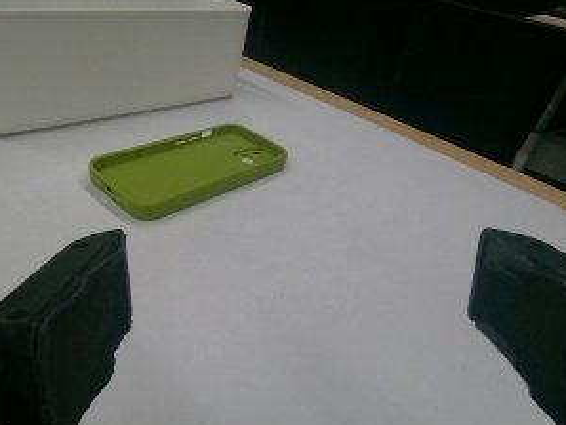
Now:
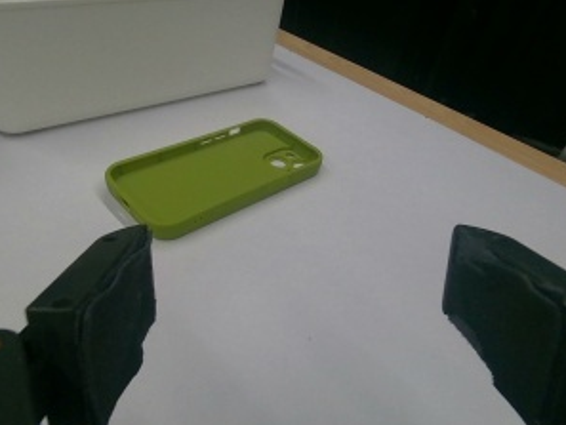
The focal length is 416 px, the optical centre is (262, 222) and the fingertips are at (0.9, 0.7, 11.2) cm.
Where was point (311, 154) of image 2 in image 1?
[277, 152]
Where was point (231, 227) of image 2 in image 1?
[207, 210]
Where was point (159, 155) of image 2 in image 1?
[137, 151]
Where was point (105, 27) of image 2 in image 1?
[88, 38]
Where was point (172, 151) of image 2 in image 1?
[150, 148]
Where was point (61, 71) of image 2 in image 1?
[46, 76]
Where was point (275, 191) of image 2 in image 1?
[246, 182]
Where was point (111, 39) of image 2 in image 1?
[93, 49]
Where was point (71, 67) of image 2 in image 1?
[55, 73]
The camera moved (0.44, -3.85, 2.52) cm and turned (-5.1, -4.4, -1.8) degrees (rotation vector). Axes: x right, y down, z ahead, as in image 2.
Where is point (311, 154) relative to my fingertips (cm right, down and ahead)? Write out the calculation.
In image 1: (277, 152)
Lens distortion: small
Corrected for the turn = (277, 152) rotated by (5.1, 4.4, 1.8) degrees = (313, 114)
Disparity in y = 114 − 154 = -40 px
Pixels from centre = 114 − 222 = -108 px
Depth = (focal length × move down − pixels from centre × move ahead) / disparity = (416 × (-3.85) − (-108) × 2.52) / (-40) = (-1601.6 − (-272.16)) / (-40) = -1329.44 / (-40) = 33.2 cm
Right of the camera = (x − centre x) × depth / focal length = (311 − 262) × 33.2 / 416 = 3.9 cm
Down from the camera = (y − centre y) × depth / focal length = (154 − 222) × 33.2 / 416 = -5.4 cm
Offset = (right, down, depth) − fingertips = (3.9, -5.4, 33.2) − (0.9, 0.7, 11.2) = (3.0, -6.1, 22.0) cm
Would closing now pinch that exact spot? no
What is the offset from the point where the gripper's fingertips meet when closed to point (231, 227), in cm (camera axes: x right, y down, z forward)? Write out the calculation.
In image 1: (207, 210)
Lens distortion: small
Corrected for the turn = (207, 210) rotated by (5.1, 4.4, 1.8) degrees = (240, 172)
Disparity in y = 172 − 227 = -55 px
Pixels from centre = 172 − 222 = -50 px
Depth = (focal length × move down − pixels from centre × move ahead) / disparity = (416 × (-3.85) − (-50) × 2.52) / (-55) = (-1601.6 − (-126)) / (-55) = -1475.6 / (-55) = 26.8 cm
Right of the camera = (x − centre x) × depth / focal length = (231 − 262) × 26.8 / 416 = -2.0 cm
Down from the camera = (y − centre y) × depth / focal length = (227 − 222) × 26.8 / 416 = 0.3 cm
Offset = (right, down, depth) − fingertips = (-2.0, 0.3, 26.8) − (0.9, 0.7, 11.2) = (-2.9, -0.4, 15.6) cm
Would closing now pinch that exact spot? no
